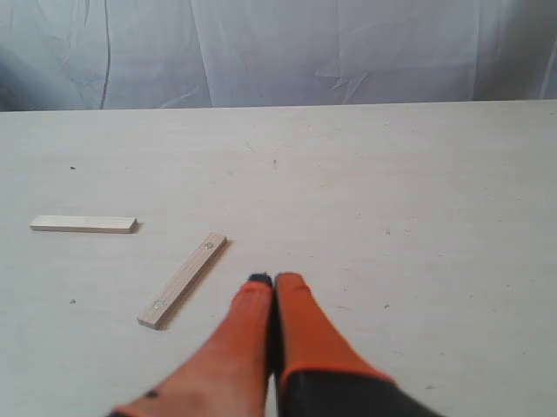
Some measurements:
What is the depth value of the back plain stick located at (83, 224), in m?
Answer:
0.447 m.
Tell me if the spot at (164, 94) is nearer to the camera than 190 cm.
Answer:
Yes.
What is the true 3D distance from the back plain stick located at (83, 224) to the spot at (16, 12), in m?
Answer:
0.540 m.
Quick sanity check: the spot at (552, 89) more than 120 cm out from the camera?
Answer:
No.
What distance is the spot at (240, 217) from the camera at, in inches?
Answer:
17.5 in.
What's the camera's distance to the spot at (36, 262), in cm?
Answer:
41.3 cm.
